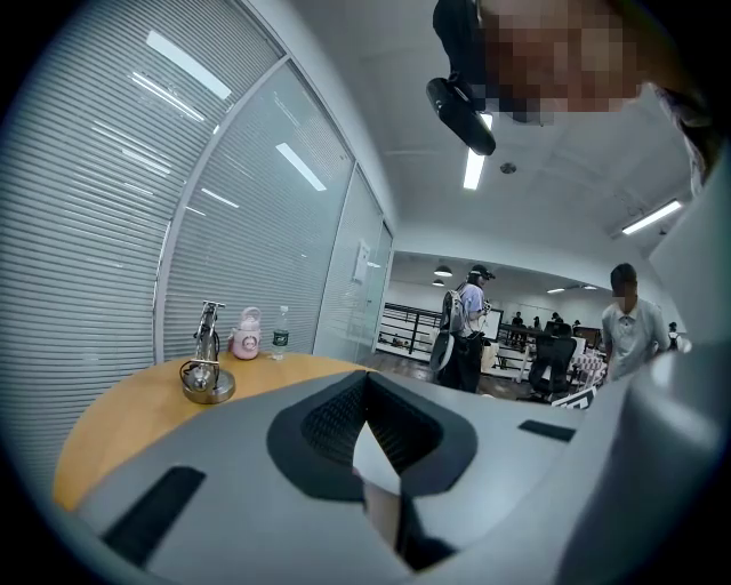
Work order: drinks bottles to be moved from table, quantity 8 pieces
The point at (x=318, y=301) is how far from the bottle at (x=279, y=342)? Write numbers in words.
Seventy-one centimetres
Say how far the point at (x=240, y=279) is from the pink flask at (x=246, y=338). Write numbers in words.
Thirty-two centimetres
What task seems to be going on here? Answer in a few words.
Handling items on a table with a gripper
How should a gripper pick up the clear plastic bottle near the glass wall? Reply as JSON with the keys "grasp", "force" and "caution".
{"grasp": "around the middle of the body, keeping it upright", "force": "gentle", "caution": "thin plastic can crumple, and the bottle may tip if bumped"}
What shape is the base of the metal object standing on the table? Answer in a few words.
Round, like a disc
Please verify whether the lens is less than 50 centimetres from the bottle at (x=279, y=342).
No
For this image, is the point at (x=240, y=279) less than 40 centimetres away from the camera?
No
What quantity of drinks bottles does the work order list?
8 pieces
